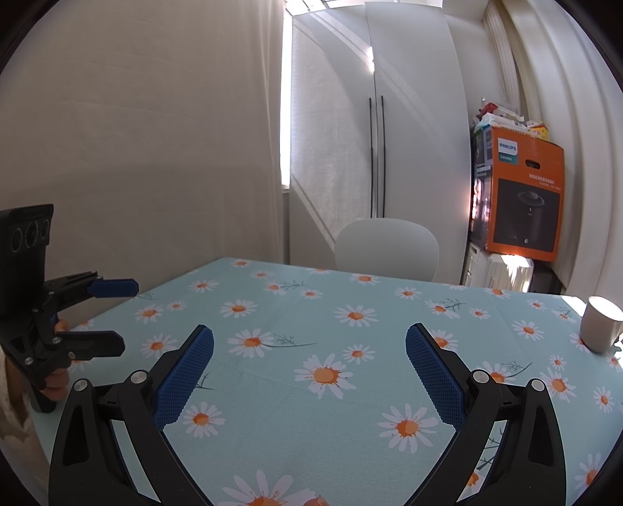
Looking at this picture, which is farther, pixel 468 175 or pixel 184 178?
pixel 468 175

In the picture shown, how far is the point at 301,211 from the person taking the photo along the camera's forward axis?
133.4 cm

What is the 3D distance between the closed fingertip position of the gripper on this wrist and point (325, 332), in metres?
0.196

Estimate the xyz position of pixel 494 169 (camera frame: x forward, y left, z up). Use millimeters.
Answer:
(683, -752, 363)

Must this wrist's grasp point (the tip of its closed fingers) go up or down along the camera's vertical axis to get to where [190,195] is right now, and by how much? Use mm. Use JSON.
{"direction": "up", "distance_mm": 191}

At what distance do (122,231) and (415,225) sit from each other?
2.947ft

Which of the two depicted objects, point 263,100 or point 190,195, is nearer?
point 190,195

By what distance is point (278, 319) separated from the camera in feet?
1.133

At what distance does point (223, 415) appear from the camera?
0.175m

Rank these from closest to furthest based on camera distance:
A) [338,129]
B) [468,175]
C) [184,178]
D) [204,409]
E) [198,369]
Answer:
[198,369] < [204,409] < [184,178] < [468,175] < [338,129]

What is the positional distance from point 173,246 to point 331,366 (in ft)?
1.418

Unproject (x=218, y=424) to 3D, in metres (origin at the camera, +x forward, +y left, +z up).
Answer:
(0.164, 0.077, -0.145)

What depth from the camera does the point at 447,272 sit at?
1.122m

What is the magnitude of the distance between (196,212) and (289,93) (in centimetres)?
106.3

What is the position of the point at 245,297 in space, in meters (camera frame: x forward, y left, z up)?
(0.414, 0.108, -0.067)

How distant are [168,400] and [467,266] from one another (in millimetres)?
1326

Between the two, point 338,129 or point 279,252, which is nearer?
point 279,252

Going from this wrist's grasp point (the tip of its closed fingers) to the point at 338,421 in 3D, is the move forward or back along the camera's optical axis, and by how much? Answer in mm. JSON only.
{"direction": "forward", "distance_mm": 44}

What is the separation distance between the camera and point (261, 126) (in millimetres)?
781

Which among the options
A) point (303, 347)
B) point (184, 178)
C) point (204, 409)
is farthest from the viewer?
point (184, 178)

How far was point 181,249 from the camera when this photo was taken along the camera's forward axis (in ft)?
1.667

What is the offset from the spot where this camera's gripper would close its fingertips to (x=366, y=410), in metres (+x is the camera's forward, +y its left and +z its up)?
(0.055, -0.055, -0.101)

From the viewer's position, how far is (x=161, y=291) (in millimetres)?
421

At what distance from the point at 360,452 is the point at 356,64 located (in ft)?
4.922

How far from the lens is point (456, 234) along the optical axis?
3.462ft

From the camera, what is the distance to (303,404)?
0.195 metres

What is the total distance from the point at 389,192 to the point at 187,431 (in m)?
1.201
